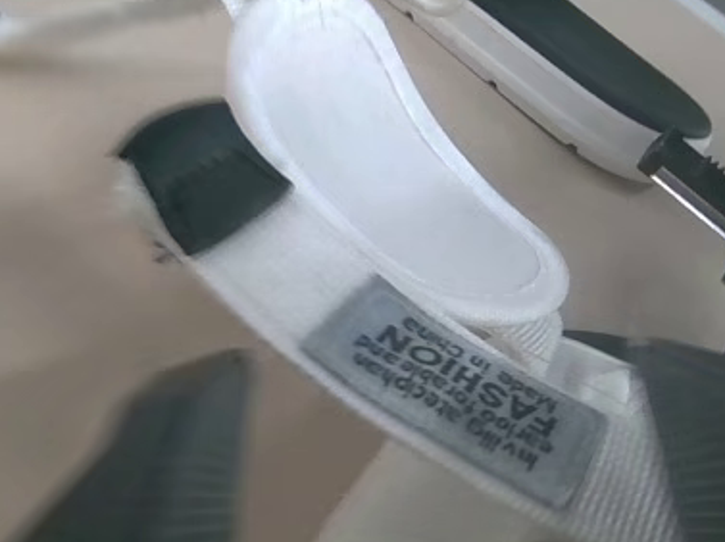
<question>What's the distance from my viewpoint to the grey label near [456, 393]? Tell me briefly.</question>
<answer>8.9 cm, roughly.</answer>
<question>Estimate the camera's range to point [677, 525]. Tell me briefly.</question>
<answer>About 8.7 cm from the camera.</answer>
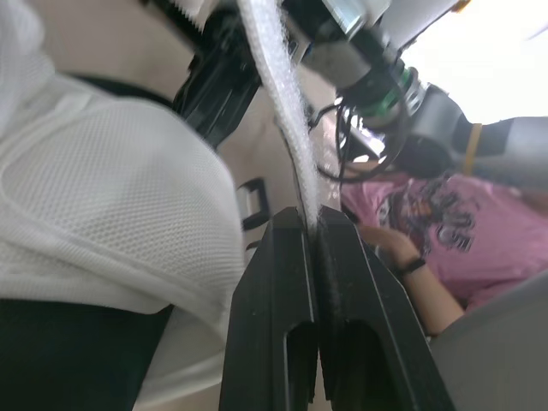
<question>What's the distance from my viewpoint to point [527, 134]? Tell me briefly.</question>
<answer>28.5 cm, roughly.</answer>
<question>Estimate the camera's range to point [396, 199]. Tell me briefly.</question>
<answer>About 89.6 cm from the camera.</answer>
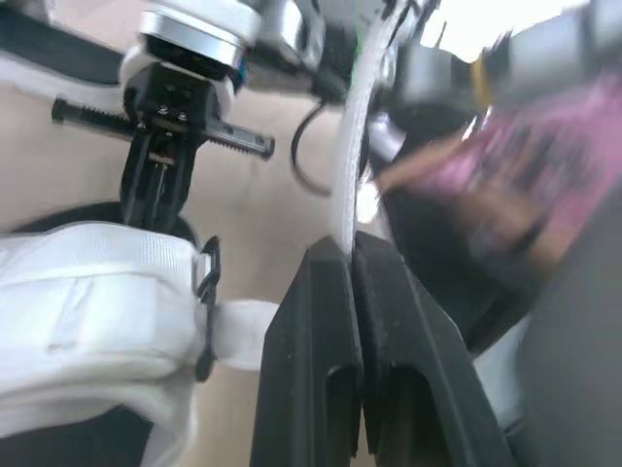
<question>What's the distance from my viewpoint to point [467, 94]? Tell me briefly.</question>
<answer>30.4 cm, roughly.</answer>
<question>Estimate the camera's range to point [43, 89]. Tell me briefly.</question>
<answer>About 27.7 cm from the camera.</answer>
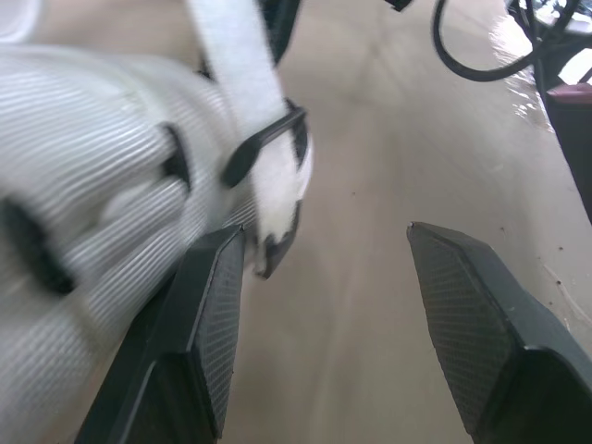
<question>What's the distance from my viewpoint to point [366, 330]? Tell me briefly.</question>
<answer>11.5 cm, roughly.</answer>
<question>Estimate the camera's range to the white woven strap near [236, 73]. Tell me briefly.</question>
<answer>About 8.9 cm from the camera.</answer>
